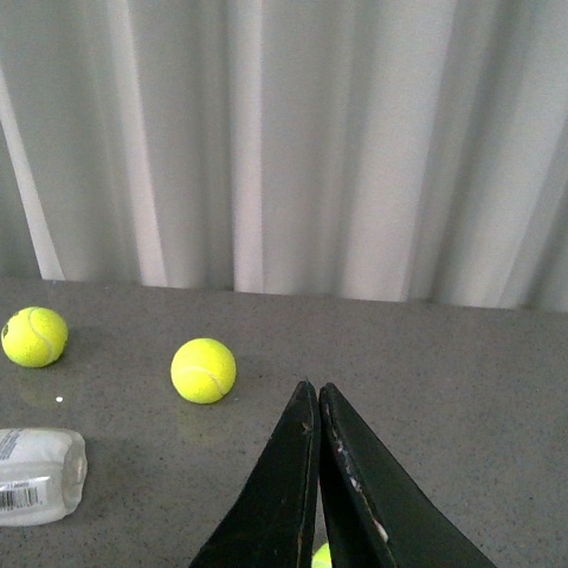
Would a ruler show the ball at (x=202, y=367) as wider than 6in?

No.

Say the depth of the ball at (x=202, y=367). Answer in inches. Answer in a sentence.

In camera coordinates, the ball at (x=202, y=367) has a depth of 18.7in.

